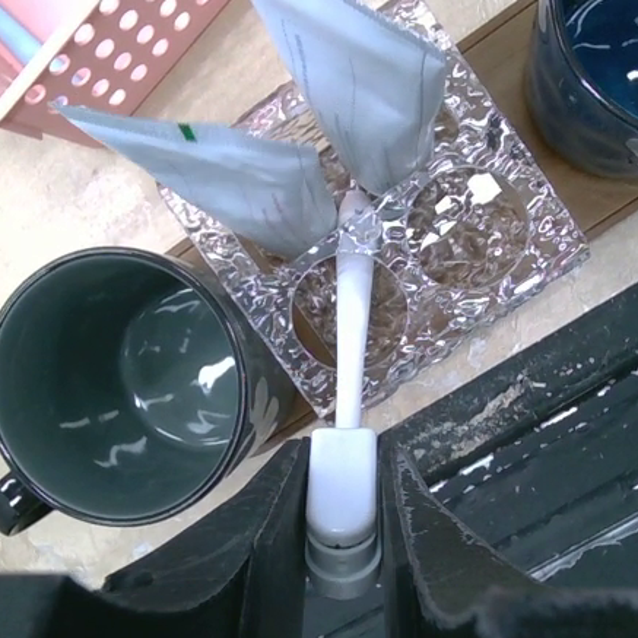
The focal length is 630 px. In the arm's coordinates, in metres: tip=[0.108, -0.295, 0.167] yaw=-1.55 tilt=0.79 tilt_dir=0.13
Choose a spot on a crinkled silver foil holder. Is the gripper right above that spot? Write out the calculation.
Crinkled silver foil holder: at (472, 234)
Where the gripper would land: (347, 457)
Offset right in the image ≈ 0.030 m
Offset up in the image ≈ 0.058 m
Image right, in the arm's axes = (cos(yaw), sin(yaw)) = (cos(-1.55), sin(-1.55)) = (0.021, -1.000)
Image up, in the arm's axes = (-sin(yaw), cos(yaw)) = (1.000, 0.021)
Move = offset right × image right + offset up × image up = 0.030 × (0.021, -1.000) + 0.058 × (1.000, 0.021) = (0.059, -0.029) m
Target = tip + move = (0.108, -0.295) + (0.059, -0.029) = (0.167, -0.324) m
Length of the move = √(0.059² + (-0.029)²) = 0.066 m
Lined up (within 0.02 m)? 0.066 ≥ 0.02, so no
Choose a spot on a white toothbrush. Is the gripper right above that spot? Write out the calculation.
White toothbrush: at (342, 533)
Where the gripper would land: (347, 457)
Offset right in the image ≈ 0.004 m
Offset up in the image ≈ -0.007 m
Image right, in the arm's axes = (cos(yaw), sin(yaw)) = (cos(-1.55), sin(-1.55)) = (0.021, -1.000)
Image up, in the arm's axes = (-sin(yaw), cos(yaw)) = (1.000, 0.021)
Move = offset right × image right + offset up × image up = 0.004 × (0.021, -1.000) + (-0.007) × (1.000, 0.021) = (-0.007, -0.004) m
Target = tip + move = (0.108, -0.295) + (-0.007, -0.004) = (0.101, -0.299) m
Length of the move = √((-0.007)² + (-0.004)²) = 0.008 m
Lined up (within 0.02 m)? 0.008 < 0.02, so yes
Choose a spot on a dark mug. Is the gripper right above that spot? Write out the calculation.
Dark mug: at (140, 390)
Where the gripper would land: (347, 457)
Offset right in the image ≈ -0.113 m
Offset up in the image ≈ -0.002 m
Image right, in the arm's axes = (cos(yaw), sin(yaw)) = (cos(-1.55), sin(-1.55)) = (0.021, -1.000)
Image up, in the arm's axes = (-sin(yaw), cos(yaw)) = (1.000, 0.021)
Move = offset right × image right + offset up × image up = -0.113 × (0.021, -1.000) + (-0.002) × (1.000, 0.021) = (-0.004, 0.113) m
Target = tip + move = (0.108, -0.295) + (-0.004, 0.113) = (0.104, -0.182) m
Length of the move = √((-0.004)² + 0.113²) = 0.113 m
Lined up (within 0.02 m)? 0.113 ≥ 0.02, so no
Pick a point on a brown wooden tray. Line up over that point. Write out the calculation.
Brown wooden tray: at (600, 200)
Where the gripper would land: (347, 457)
Offset right in the image ≈ 0.088 m
Offset up in the image ≈ 0.083 m
Image right, in the arm's axes = (cos(yaw), sin(yaw)) = (cos(-1.55), sin(-1.55)) = (0.021, -1.000)
Image up, in the arm's axes = (-sin(yaw), cos(yaw)) = (1.000, 0.021)
Move = offset right × image right + offset up × image up = 0.088 × (0.021, -1.000) + 0.083 × (1.000, 0.021) = (0.085, -0.086) m
Target = tip + move = (0.108, -0.295) + (0.085, -0.086) = (0.193, -0.381) m
Length of the move = √(0.085² + (-0.086)²) = 0.121 m
Lined up to begin with (within 0.02 m)? 0.121 ≥ 0.02, so no
